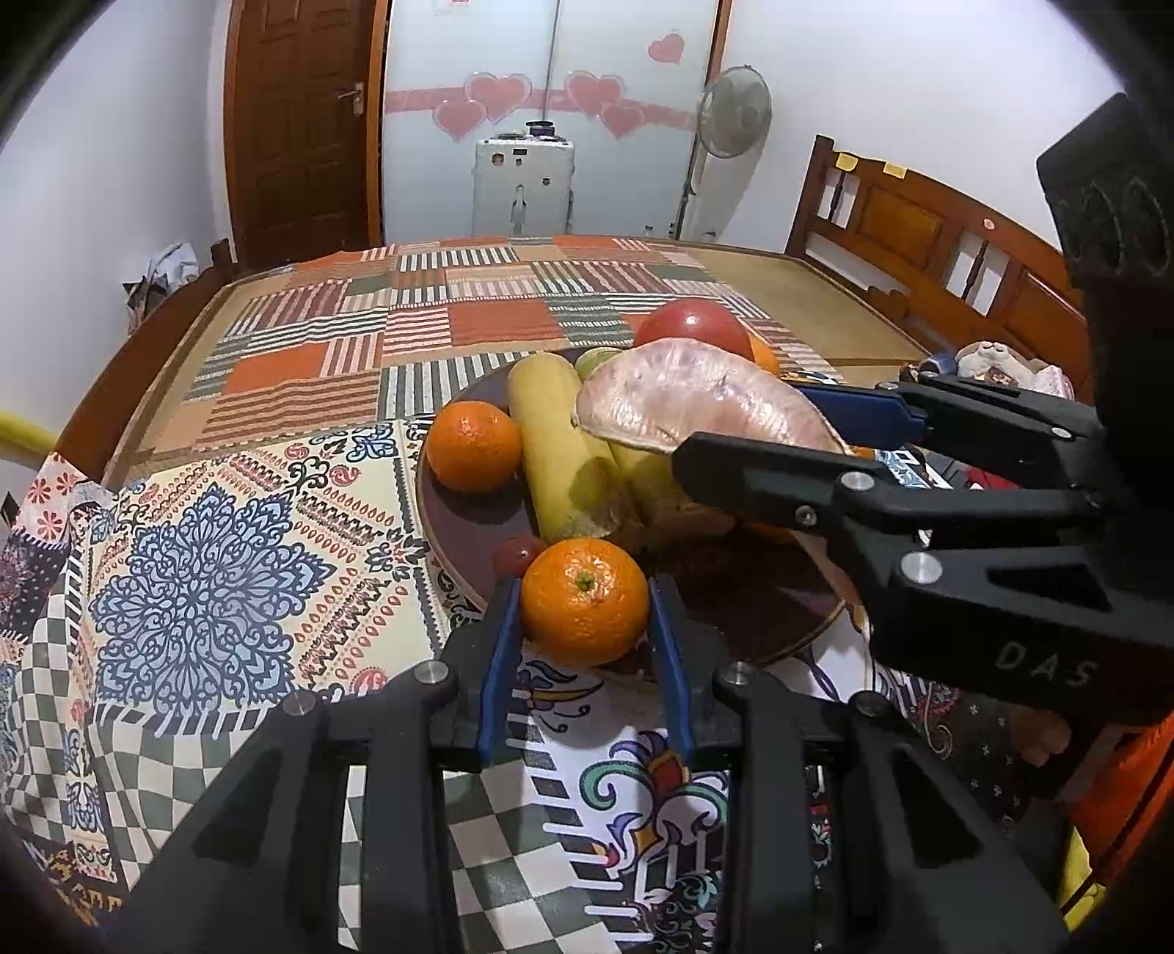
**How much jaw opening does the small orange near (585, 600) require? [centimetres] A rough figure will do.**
3 cm.

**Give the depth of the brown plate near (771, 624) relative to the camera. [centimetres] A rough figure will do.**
14 cm.

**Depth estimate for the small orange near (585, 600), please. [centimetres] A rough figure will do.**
10 cm.

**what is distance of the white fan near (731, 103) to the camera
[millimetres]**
1201 mm.

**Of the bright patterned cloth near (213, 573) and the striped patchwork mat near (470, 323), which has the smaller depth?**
The bright patterned cloth.

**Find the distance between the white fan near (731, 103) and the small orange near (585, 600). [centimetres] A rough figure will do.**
187 cm.

